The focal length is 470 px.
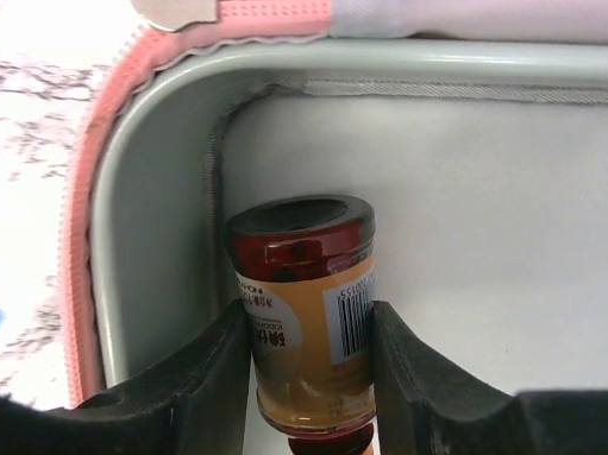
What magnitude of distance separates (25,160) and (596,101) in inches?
7.70

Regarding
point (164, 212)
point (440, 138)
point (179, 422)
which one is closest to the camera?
point (179, 422)

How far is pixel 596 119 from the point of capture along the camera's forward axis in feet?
0.502

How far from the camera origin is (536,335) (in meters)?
0.172

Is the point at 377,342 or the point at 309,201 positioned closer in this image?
the point at 377,342

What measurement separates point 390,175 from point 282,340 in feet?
0.232

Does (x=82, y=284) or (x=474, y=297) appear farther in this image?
(x=474, y=297)

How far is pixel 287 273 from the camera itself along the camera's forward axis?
0.112 m

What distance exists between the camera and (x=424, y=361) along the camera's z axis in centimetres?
9.1

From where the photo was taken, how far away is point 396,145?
156 millimetres

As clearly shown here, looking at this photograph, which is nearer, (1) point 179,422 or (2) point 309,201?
(1) point 179,422

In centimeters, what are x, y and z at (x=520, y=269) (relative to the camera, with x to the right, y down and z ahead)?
(7.9, 1.5, 16.5)

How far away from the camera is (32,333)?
189mm

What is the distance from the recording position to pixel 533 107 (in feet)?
0.497

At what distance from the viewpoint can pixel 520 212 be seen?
15.9 centimetres

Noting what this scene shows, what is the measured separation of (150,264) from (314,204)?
4.8 centimetres

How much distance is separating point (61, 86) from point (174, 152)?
2.41 inches

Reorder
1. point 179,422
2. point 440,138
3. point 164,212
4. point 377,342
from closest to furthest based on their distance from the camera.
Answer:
1. point 179,422
2. point 377,342
3. point 164,212
4. point 440,138

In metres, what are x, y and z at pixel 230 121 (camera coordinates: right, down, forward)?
(-0.024, -0.035, 0.158)

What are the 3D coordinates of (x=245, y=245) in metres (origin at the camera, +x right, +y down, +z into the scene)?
(-0.014, 0.004, 0.114)

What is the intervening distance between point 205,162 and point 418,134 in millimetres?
70

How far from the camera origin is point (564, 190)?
0.518 ft

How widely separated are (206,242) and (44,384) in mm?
101
